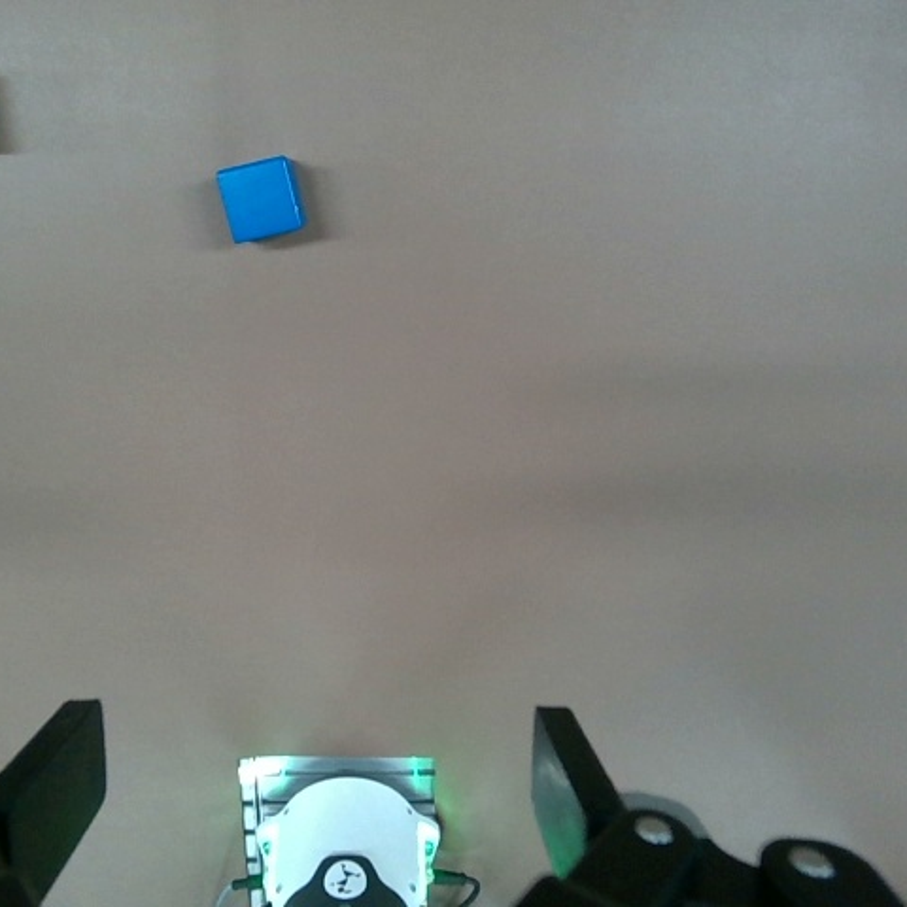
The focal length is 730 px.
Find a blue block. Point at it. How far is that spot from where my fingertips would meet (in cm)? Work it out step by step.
Where the fingertips would meet: pixel (326, 722), depth ≈ 16.4 cm
Blue block: pixel (263, 203), depth ≈ 50.9 cm
Ahead = object depth - fingertip depth = 50.9 - 16.4 = 34.5 cm
Right of the fingertips ≈ -6.7 cm
Down from the fingertips ≈ -23.6 cm
Distance = √(ahead² + right² + down²) = √(34.5² + (-6.7)² + (-23.6)²) = 42.3 cm
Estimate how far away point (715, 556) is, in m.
0.656
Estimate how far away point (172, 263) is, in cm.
56.6
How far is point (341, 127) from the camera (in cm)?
53.5
